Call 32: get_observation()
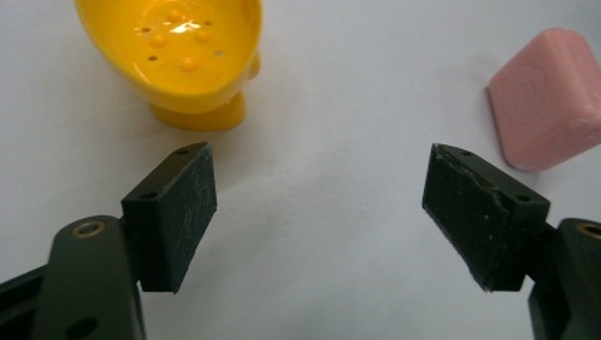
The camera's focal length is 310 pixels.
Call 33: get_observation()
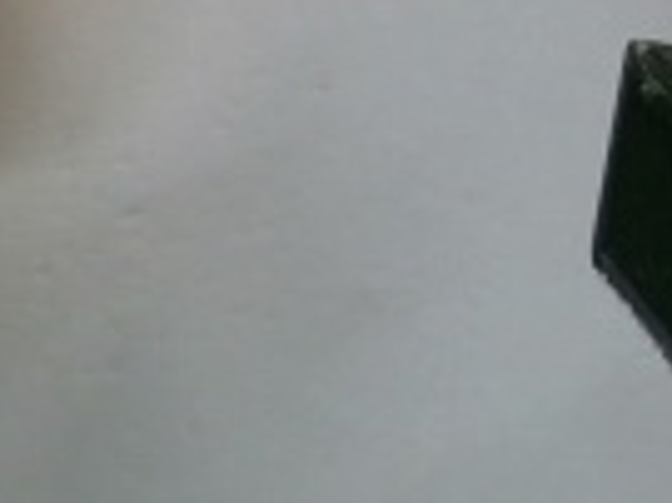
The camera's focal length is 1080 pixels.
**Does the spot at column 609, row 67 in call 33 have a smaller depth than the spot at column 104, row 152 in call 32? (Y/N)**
N

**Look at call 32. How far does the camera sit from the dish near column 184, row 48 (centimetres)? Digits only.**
15.6

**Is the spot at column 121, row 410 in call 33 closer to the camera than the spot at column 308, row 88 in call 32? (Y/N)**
Y

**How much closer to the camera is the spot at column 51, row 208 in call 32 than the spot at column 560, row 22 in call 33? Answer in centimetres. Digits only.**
7.5

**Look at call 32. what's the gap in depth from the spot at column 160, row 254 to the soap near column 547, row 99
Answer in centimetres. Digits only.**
9.7

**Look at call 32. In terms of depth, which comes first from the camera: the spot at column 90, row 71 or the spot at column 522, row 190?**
spot at column 522, row 190

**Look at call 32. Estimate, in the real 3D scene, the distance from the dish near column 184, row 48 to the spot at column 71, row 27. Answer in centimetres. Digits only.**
8.2

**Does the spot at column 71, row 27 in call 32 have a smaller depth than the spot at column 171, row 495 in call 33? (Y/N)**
N

